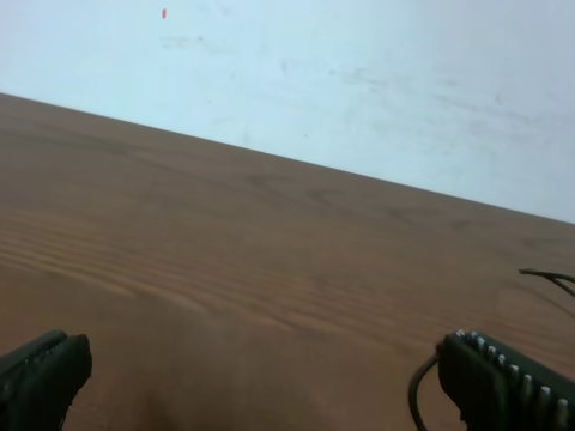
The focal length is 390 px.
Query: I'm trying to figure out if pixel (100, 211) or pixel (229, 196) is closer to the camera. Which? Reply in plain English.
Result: I'd say pixel (100, 211).
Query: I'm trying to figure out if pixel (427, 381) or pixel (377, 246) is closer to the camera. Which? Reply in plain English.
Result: I'd say pixel (427, 381).
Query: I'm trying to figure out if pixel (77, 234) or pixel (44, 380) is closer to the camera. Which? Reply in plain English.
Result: I'd say pixel (44, 380).
